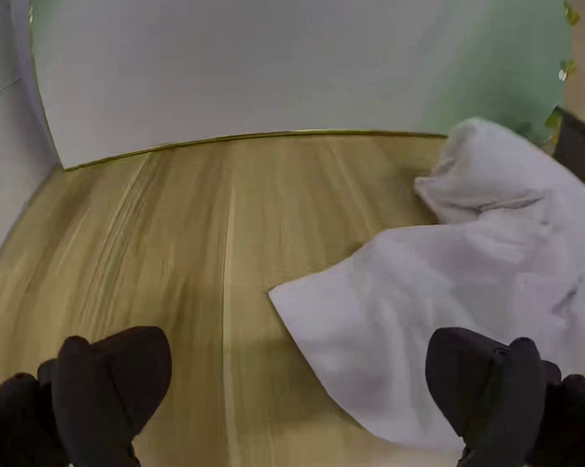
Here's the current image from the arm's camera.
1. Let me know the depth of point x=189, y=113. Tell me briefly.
From where the picture was taken, point x=189, y=113 is about 30 centimetres away.
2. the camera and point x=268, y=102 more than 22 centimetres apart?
yes
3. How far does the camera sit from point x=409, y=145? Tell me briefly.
Relative to the camera, point x=409, y=145 sits at a depth of 31 centimetres.
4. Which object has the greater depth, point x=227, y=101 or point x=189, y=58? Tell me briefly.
Out of point x=227, y=101 and point x=189, y=58, the one further from the camera is point x=227, y=101.
